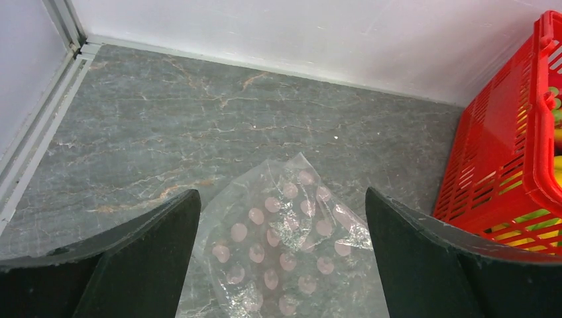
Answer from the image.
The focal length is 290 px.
Prompt: Which is the far one, the point at (527,44) or the point at (61,169)?
Response: the point at (527,44)

Prompt: Estimate depth: the point at (257,89). (in inches)
Response: approx. 22.5 inches

Prompt: Camera-to-point at (494,97) range? (in inches)
Response: approx. 19.9 inches

Prompt: Based on this photo, what's the distance between the point at (257,89) and the point at (185,171)? (in inches)
Response: approx. 8.9 inches

Prompt: How far into the scene is the point at (185,171), counting from the camera? (in inches)
Response: approx. 17.6 inches

Prompt: Less than 50 inches between the lens and the point at (322,212)? Return a boolean.
Response: true

Prompt: Find the depth of the point at (417,120). (in inches)
Response: approx. 24.9 inches

Prompt: How far are the point at (417,120) and the point at (61,169) from each other? (in inches)
Response: approx. 26.1 inches

